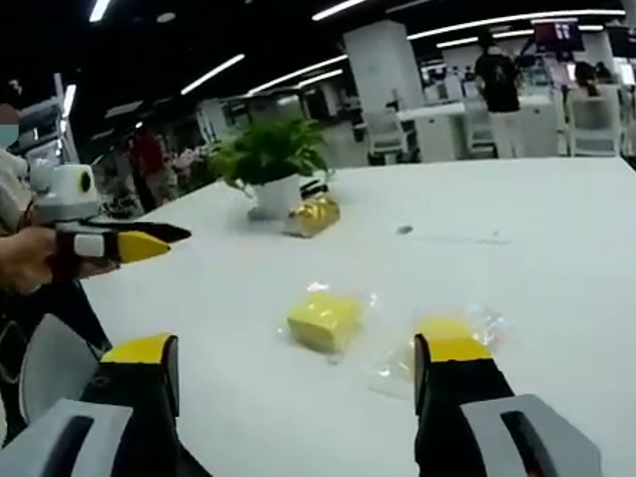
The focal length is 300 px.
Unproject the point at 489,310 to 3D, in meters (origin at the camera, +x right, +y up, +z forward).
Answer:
(0.243, -0.107, 0.374)

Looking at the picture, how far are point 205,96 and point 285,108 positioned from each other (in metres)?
1.588

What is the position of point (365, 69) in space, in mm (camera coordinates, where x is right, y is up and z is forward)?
(933, 3064, 4882)

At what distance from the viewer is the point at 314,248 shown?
717mm

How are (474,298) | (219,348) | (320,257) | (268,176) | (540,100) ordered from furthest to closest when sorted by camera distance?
(540,100) → (268,176) → (320,257) → (219,348) → (474,298)

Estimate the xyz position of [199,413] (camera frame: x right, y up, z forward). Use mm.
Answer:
(-148, -235, 328)

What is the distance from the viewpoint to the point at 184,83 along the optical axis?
15.782 ft

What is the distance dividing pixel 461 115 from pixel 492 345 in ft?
10.461

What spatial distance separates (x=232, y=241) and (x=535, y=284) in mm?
788

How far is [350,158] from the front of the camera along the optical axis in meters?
4.778

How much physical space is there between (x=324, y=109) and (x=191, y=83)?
2.637 meters

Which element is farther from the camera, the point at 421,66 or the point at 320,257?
the point at 421,66

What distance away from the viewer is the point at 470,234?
0.574 m

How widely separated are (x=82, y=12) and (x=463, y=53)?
596.4 cm

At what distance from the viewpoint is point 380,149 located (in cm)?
353.2

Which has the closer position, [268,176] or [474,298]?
[474,298]

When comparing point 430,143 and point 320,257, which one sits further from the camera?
point 430,143

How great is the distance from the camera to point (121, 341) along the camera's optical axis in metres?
0.498

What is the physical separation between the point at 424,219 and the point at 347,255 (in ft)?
0.717

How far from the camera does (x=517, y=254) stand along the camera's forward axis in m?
0.460

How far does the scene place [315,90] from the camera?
17.053 feet

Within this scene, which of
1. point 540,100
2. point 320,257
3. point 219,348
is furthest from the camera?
point 540,100

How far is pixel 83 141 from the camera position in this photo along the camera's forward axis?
4135 millimetres
